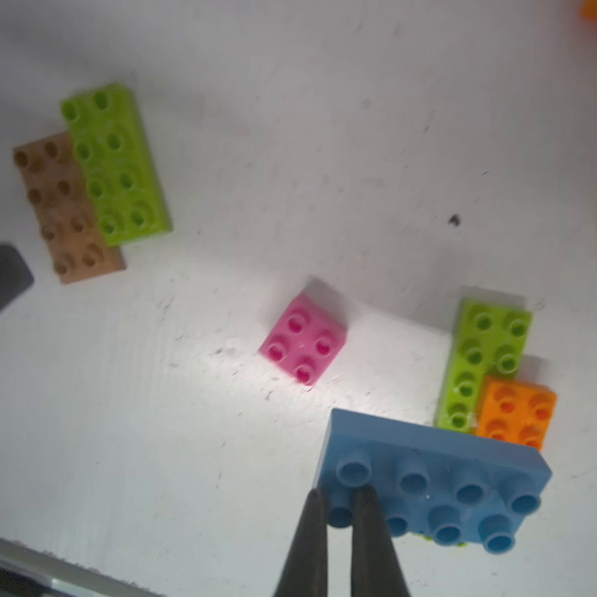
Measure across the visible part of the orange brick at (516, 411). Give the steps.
Physical span ≈ 3.4 cm
Endpoints: (478, 403), (551, 420)
Span in the image = √((551 − 478)² + (420 − 403)²) = 75 px
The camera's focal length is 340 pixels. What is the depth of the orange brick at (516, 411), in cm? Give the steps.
Distance = focal length × physical span / span in the image = 340 × 3.4 / 75 = 15.4 cm
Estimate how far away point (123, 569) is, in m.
0.224
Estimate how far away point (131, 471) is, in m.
0.206
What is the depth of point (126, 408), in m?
0.197
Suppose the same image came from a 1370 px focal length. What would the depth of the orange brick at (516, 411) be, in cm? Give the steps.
Distance = focal length × physical span / span in the image = 1370 × 3.4 / 75 = 62.1 cm
